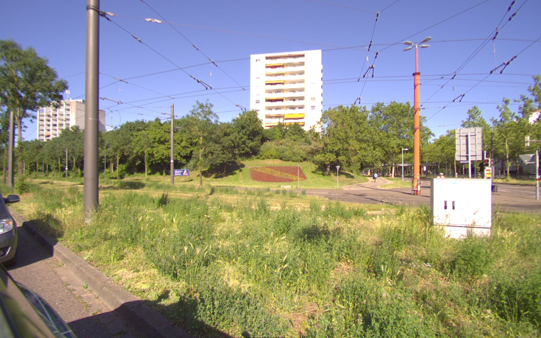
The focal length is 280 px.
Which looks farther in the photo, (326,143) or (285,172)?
(285,172)

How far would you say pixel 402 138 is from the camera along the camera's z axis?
222ft

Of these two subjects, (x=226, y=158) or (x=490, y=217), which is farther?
(x=226, y=158)

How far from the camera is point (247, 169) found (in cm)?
5024

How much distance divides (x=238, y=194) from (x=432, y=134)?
6789 centimetres

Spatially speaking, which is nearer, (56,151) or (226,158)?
(226,158)

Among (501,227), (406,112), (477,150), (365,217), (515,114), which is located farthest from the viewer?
(406,112)

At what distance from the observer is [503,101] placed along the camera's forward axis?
147ft

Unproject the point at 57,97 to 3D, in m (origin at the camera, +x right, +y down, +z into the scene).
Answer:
(-11.50, -3.79, 15.50)

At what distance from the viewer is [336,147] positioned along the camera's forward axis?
1729 inches

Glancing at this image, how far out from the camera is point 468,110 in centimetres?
5450

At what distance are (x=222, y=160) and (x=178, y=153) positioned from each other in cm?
1469

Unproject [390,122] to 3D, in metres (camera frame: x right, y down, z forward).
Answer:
(31.61, -11.22, 71.83)

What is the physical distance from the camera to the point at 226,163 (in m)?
44.4

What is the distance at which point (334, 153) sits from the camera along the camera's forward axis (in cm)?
4618

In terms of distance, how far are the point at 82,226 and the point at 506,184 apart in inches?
2081

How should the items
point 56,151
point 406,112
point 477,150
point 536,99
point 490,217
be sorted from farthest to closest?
1. point 406,112
2. point 56,151
3. point 536,99
4. point 477,150
5. point 490,217

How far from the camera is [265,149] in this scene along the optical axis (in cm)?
5502

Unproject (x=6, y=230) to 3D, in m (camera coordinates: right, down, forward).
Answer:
(-4.07, 0.95, 4.40)

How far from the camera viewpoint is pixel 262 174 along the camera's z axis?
1846 inches

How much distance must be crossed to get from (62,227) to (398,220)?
346 inches

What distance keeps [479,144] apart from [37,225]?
35.3 m

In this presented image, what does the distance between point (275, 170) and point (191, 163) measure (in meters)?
17.2
